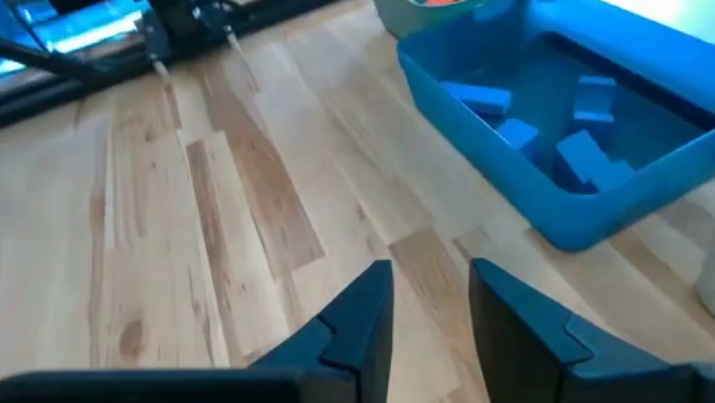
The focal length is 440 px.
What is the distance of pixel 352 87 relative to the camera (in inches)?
20.15

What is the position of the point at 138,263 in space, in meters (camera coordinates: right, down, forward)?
(-0.187, 0.053, 0.392)

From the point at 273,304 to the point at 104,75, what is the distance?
49.2cm

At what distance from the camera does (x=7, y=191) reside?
0.519 metres

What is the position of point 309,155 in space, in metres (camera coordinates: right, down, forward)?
(-0.046, -0.045, 0.442)

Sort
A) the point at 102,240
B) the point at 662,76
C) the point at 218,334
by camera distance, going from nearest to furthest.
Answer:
the point at 218,334
the point at 662,76
the point at 102,240

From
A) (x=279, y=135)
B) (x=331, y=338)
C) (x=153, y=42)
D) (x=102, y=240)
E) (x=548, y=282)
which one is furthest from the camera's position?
(x=153, y=42)

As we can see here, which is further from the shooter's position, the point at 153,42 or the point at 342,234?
the point at 153,42

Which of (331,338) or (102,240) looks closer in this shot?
(331,338)

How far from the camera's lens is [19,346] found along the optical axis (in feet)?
1.177

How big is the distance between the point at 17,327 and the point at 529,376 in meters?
0.433

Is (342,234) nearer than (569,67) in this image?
Yes

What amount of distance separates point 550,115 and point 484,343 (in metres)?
0.363

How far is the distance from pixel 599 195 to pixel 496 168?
0.096m

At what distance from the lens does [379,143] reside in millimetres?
432

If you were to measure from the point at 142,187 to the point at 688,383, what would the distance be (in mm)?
500

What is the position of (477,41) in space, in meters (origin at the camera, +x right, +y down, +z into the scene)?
(0.125, -0.166, 0.451)

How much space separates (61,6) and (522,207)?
3.232ft

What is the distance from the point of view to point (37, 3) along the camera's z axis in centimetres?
89.8

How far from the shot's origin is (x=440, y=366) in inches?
10.59

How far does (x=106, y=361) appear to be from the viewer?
12.99 inches

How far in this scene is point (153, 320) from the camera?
13.64 inches

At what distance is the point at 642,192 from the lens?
26.7cm
